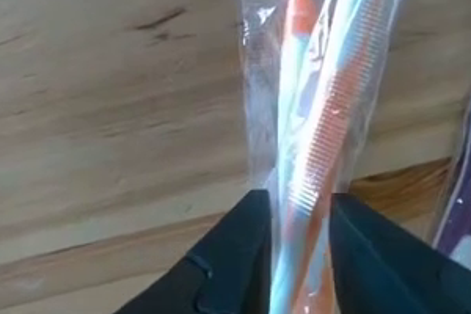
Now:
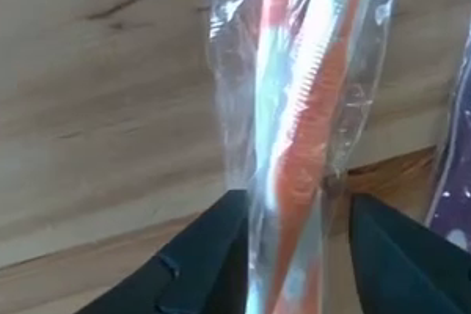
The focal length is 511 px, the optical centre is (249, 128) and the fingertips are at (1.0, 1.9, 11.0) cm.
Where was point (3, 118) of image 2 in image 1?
[54, 116]
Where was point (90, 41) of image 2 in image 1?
[136, 49]
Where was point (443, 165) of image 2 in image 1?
[457, 175]
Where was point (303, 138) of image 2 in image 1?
[326, 143]
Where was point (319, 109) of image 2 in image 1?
[342, 116]
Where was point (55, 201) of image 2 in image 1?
[97, 194]
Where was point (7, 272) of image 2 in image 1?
[51, 258]
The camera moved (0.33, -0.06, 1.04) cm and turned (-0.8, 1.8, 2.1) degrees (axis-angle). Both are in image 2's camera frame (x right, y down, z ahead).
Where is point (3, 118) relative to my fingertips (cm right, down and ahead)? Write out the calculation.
Same point in image 1: (54, 116)
Lens distortion: small
Corrected for the turn = (54, 116) rotated by (0.8, -1.8, -2.1) degrees = (35, 116)
Parallax in x = 35 - 3 = 32 px
Pixels from centre = 35 - 249 = -214 px
Depth = (focal length × move right - pixels from centre × move ahead) / parallax = (511 × 0.33 - (-214) × 1.04) / 32 = (168.63 - (-222.56)) / 32 = 391.19 / 32 = 12.2 cm
Right of the camera = (x - centre x) × depth / focal length = (3 - 249) × 12.2 / 511 = -5.9 cm
Down from the camera = (y - centre y) × depth / focal length = (118 - 128) × 12.2 / 511 = -0.2 cm
Offset = (right, down, depth) - fingertips = (-5.9, -0.2, 12.2) - (1.0, 1.9, 11.0) = (-6.9, -2.1, 1.2) cm
Between the fingers? no
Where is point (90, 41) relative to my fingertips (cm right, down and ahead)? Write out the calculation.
Same point in image 1: (136, 49)
Lens distortion: small
Corrected for the turn = (136, 49) rotated by (0.8, -1.8, -2.1) degrees = (116, 46)
Parallax in x = 116 - 90 = 26 px
Pixels from centre = 116 - 249 = -133 px
Depth = (focal length × move right - pixels from centre × move ahead) / parallax = (511 × 0.33 - (-133) × 1.04) / 26 = (168.63 - (-138.32)) / 26 = 306.95 / 26 = 11.8 cm
Right of the camera = (x - centre x) × depth / focal length = (90 - 249) × 11.8 / 511 = -3.7 cm
Down from the camera = (y - centre y) × depth / focal length = (41 - 128) × 11.8 / 511 = -2.0 cm
Offset = (right, down, depth) - fingertips = (-3.7, -2.0, 11.8) - (1.0, 1.9, 11.0) = (-4.7, -3.9, 0.8) cm
Between the fingers? no
